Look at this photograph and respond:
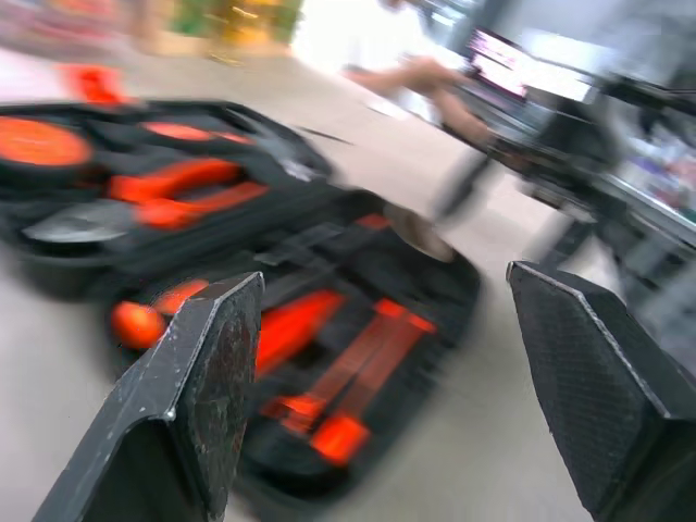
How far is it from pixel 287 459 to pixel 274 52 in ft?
2.132

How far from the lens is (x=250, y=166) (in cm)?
31.9

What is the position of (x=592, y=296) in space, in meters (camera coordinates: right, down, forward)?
(0.041, 0.006, 0.072)

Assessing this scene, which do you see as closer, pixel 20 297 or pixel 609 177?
pixel 20 297

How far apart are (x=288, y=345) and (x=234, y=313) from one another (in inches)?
5.10

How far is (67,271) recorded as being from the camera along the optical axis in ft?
0.613

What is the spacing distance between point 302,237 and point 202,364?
220 millimetres

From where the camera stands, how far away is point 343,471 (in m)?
0.169

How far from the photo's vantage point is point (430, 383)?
219 mm

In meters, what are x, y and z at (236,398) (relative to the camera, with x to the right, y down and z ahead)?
(-0.021, 0.026, 0.081)

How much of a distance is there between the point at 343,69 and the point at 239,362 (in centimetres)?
85.9

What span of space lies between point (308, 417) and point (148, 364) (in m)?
0.130

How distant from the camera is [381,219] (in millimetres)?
338

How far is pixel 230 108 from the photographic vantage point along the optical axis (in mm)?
375

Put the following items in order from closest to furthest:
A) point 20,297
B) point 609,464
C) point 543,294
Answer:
point 609,464 → point 543,294 → point 20,297

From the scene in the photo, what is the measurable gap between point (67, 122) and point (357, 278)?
20.3 centimetres

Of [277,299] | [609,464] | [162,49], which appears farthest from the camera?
[162,49]

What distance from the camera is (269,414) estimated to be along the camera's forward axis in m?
0.176

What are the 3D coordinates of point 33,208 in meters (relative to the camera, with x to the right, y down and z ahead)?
(-0.150, -0.025, 0.200)

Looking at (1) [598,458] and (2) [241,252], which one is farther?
(2) [241,252]

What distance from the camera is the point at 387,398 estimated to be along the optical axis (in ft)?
0.673

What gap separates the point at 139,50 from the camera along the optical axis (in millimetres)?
465
